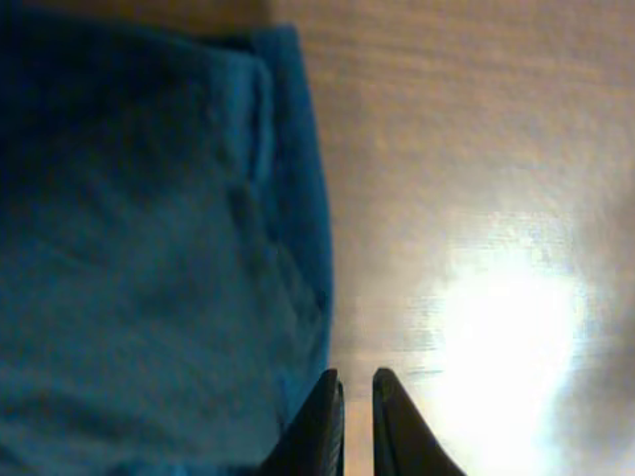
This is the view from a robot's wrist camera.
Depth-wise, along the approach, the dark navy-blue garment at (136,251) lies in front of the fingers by 2.4 inches.
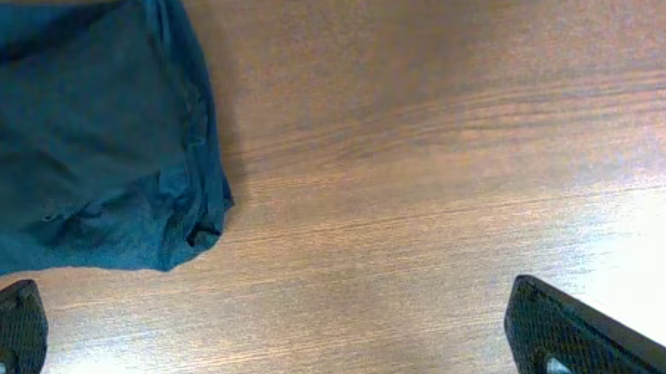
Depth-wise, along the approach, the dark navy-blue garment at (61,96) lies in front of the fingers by 12.1 inches.
